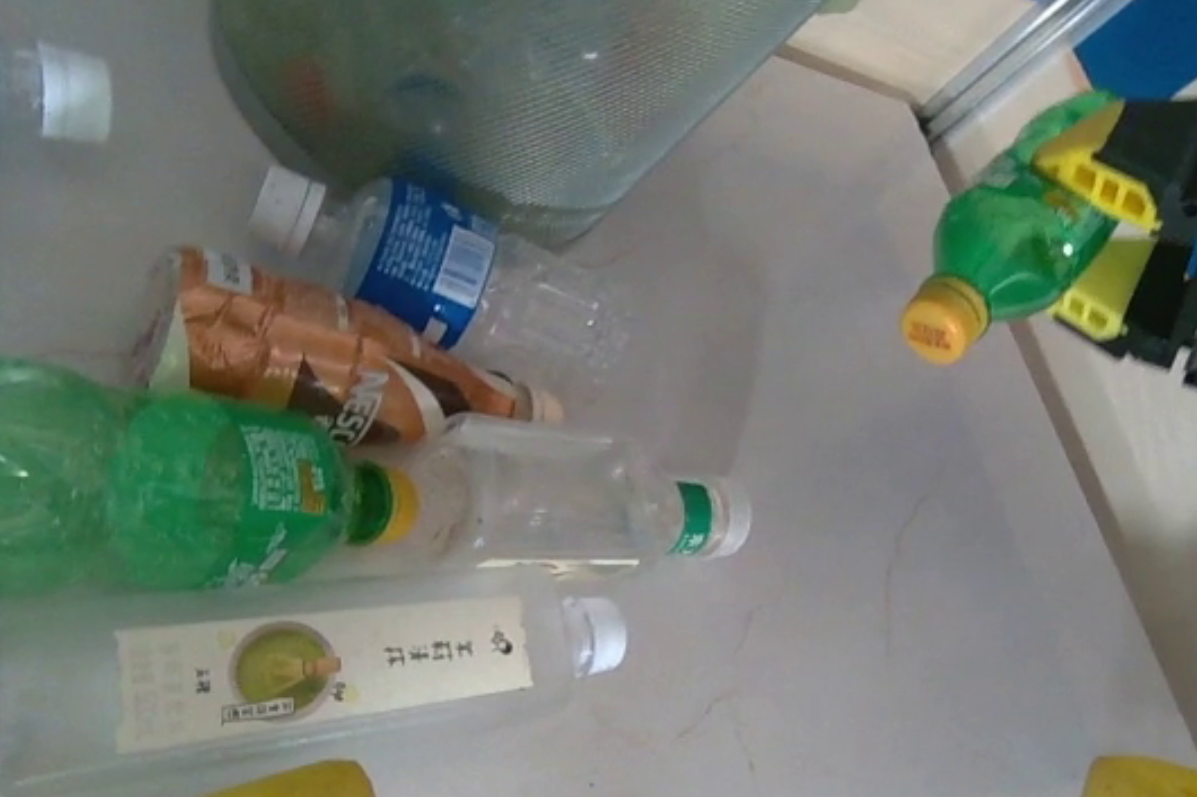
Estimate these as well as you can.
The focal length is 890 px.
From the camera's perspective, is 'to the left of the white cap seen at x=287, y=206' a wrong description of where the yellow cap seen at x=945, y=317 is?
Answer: yes
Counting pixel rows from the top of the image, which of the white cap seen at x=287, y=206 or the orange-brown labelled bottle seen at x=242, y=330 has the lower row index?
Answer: the white cap
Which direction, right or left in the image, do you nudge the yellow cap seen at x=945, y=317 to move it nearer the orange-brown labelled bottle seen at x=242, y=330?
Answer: left
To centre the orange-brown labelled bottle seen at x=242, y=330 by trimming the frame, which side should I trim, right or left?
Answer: right
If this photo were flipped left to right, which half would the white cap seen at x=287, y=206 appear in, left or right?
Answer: right
